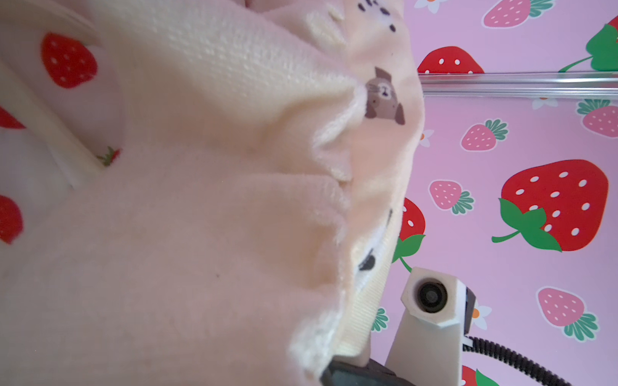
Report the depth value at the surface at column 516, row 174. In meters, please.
0.543 m.

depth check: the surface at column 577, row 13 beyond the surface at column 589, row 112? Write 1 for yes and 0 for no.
0

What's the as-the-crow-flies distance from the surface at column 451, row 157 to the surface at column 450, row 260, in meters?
0.221 m.

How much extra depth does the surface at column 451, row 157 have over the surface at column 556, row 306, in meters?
0.137 m.

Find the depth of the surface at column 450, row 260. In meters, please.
0.547 m.

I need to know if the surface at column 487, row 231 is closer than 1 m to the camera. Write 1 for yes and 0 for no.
1

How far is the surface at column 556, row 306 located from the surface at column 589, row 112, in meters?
0.364 m.

